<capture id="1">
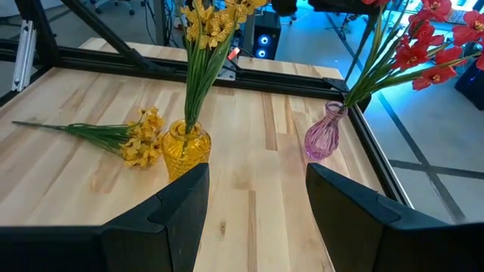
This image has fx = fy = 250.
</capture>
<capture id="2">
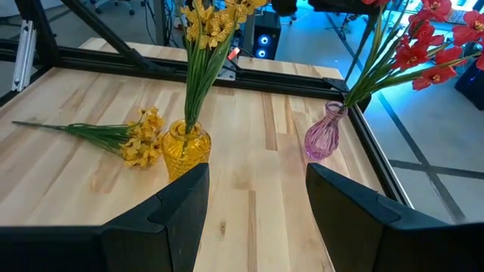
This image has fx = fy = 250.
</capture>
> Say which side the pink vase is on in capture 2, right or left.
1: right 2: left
1
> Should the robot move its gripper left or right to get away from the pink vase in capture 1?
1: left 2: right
1
